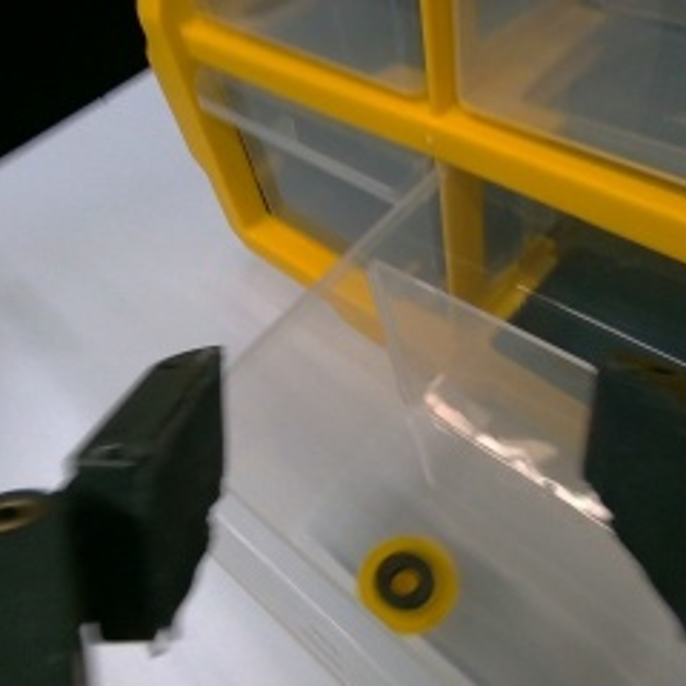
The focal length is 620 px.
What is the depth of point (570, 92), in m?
0.14
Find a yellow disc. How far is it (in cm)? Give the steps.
Position in the image: (407, 573)
Opposite edges: (358, 585), (455, 585)
Span in pixels = 455 − 358 = 97 px
Actual span ≈ 2.9 cm
Distance = focal length × actual span / span in pixels = 620 × 2.9 / 97 = 18.5 cm
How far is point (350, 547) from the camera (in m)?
0.22
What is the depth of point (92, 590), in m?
0.07
